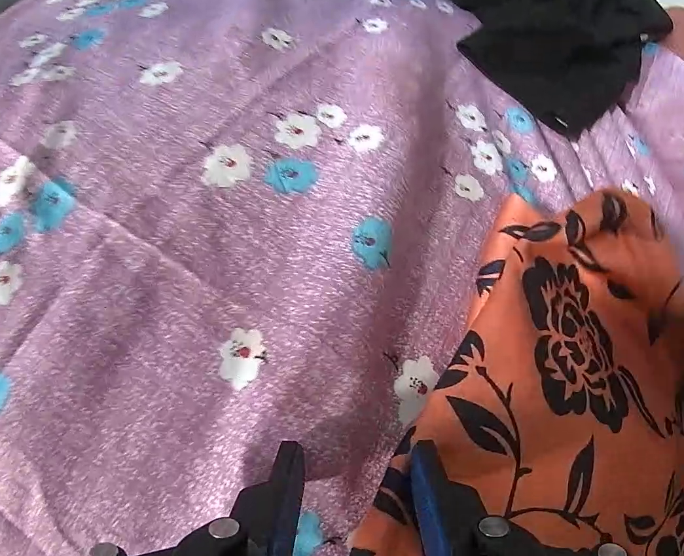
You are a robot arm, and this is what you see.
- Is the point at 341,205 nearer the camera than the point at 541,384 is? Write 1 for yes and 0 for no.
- 0
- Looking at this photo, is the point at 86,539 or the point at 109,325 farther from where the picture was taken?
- The point at 109,325.
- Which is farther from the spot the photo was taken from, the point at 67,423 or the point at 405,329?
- The point at 405,329.
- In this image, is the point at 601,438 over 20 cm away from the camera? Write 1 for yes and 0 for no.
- 0
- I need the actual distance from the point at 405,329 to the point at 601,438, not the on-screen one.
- Approximately 9.8 cm.
